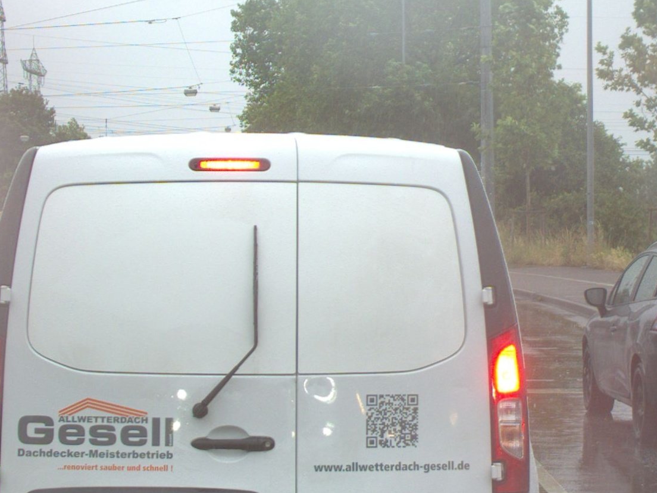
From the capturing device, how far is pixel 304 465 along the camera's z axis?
5769 mm

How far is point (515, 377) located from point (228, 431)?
84 cm

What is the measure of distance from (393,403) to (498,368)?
0.32 m

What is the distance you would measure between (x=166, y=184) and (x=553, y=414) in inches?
50.6

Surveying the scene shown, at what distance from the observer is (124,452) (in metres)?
5.77

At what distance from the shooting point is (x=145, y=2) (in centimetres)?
578

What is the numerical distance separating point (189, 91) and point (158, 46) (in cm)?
16

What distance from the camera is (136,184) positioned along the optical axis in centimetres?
587

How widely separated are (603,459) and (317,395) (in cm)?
83

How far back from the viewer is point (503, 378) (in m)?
6.29

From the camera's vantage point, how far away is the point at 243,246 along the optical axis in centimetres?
579

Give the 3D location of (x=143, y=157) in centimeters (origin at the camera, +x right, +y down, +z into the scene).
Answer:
(-53, -25, 585)

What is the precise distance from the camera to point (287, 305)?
227 inches

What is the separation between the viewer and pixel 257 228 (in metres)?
5.83

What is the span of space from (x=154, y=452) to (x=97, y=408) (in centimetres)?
21

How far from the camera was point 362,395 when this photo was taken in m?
5.77

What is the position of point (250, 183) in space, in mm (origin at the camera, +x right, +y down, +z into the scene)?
(-244, -199, 6438)

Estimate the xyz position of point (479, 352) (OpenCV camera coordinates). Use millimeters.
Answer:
(431, 302, 5825)
